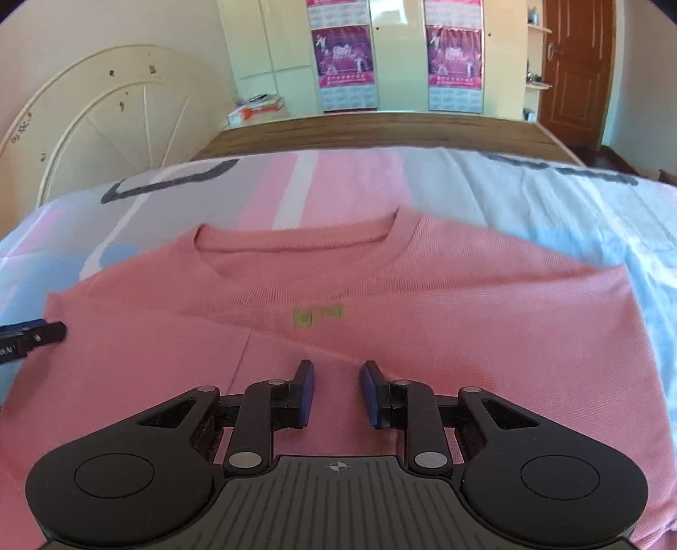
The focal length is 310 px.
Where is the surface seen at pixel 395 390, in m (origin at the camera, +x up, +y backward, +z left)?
(-0.030, -0.097, -0.018)

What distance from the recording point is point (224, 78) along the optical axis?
67.59 inches

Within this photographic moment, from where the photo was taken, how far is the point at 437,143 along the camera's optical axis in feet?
4.064

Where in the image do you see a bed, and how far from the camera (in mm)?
[529,203], 251 mm

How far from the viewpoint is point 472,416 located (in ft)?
0.244

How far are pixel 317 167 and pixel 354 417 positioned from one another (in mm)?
275

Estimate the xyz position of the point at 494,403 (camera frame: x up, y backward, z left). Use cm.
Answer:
(-3.1, -7.8, -4.3)

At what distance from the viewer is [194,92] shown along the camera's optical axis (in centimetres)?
140.7

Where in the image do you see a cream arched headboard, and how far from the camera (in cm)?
(106, 123), 85.6 cm

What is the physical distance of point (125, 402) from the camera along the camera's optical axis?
0.522ft

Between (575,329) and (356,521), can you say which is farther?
(575,329)

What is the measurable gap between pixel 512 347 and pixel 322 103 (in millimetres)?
2350

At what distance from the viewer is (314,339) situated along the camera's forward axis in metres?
0.180

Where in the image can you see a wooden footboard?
[381,131]

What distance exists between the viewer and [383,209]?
0.857 feet

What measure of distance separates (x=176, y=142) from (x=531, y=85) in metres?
2.551

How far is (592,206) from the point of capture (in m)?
0.243

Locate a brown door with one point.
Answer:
(576, 72)

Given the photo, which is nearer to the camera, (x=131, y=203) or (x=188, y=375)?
(x=188, y=375)

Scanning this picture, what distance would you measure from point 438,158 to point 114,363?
36.4 centimetres
